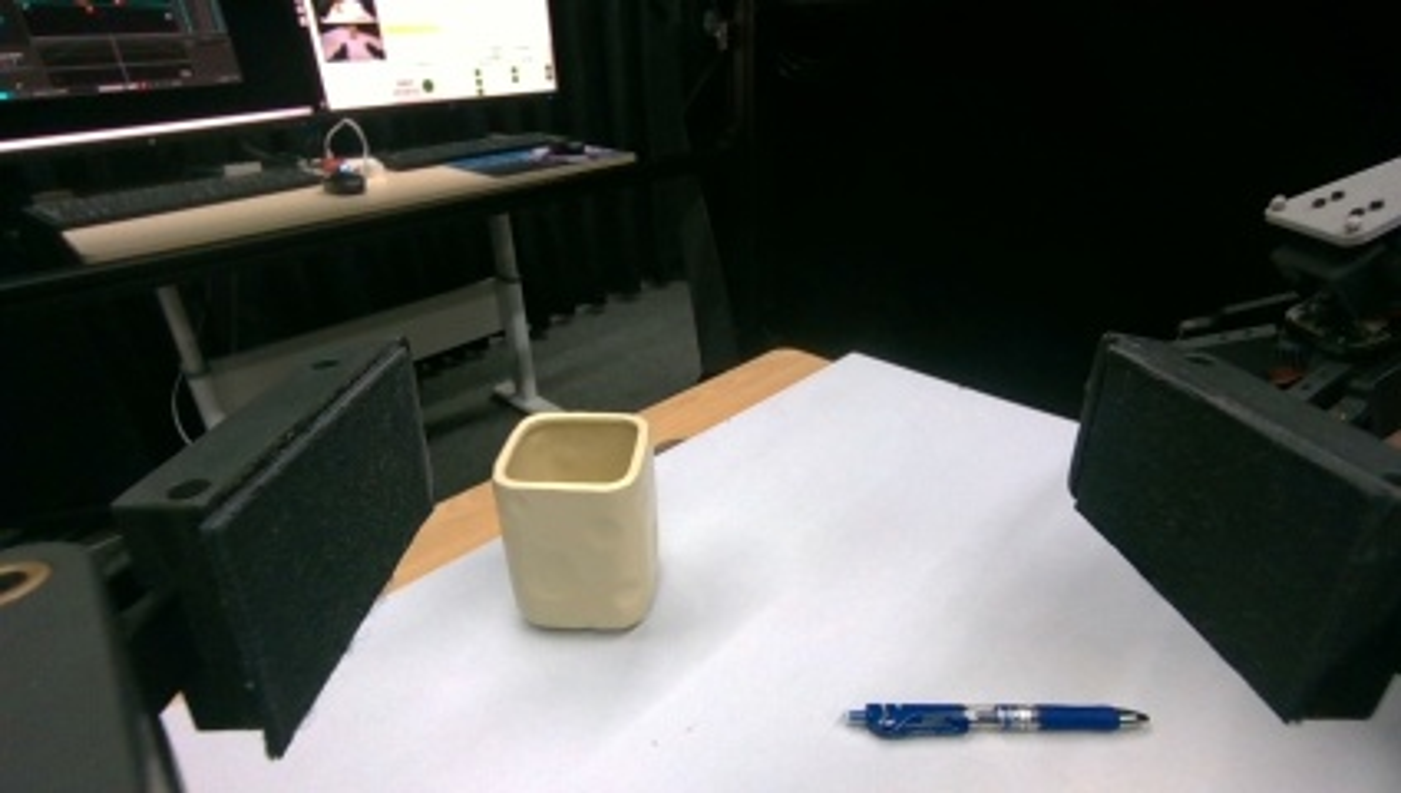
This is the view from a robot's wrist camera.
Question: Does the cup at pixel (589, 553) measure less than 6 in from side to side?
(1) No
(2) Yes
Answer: 2

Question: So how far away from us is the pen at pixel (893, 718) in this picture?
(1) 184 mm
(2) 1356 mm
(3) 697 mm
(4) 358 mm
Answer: 4

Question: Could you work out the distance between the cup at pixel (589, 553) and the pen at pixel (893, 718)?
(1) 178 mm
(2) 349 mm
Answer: 1

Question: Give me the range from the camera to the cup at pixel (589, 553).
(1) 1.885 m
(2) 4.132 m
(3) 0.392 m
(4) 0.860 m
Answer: 3

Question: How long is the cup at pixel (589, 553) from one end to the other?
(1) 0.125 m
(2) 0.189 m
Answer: 1

